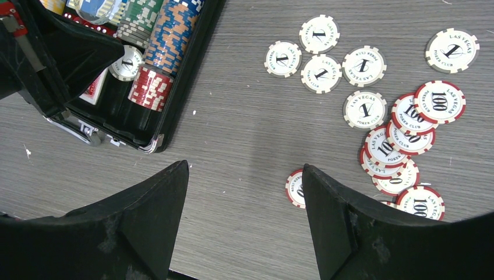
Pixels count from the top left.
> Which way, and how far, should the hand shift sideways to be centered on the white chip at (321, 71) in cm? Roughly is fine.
8 centimetres to the right.
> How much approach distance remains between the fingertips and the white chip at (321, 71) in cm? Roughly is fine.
13 centimetres.
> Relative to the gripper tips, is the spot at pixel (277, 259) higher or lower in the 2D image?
Lower.
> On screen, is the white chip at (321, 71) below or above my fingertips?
Above.
